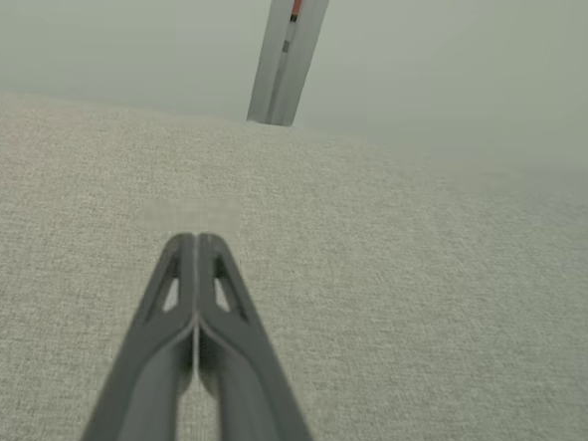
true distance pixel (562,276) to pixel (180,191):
24.5 centimetres
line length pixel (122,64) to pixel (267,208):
48.8 centimetres
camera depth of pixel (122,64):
68.7 centimetres
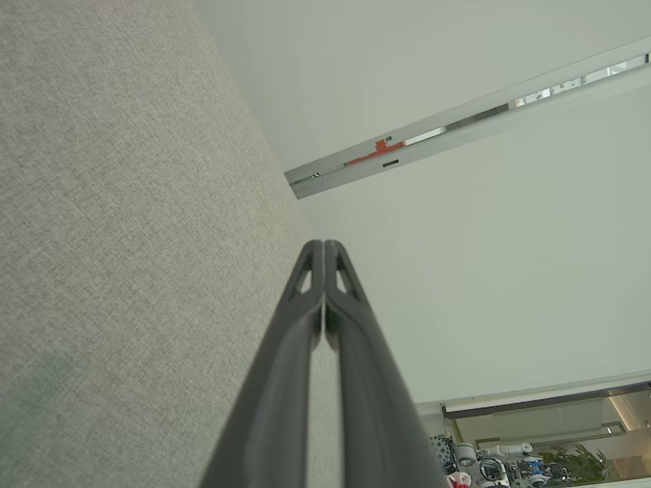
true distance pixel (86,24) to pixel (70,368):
19.7 centimetres
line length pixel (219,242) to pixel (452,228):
68.2 centimetres
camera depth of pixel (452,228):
81.0 centimetres
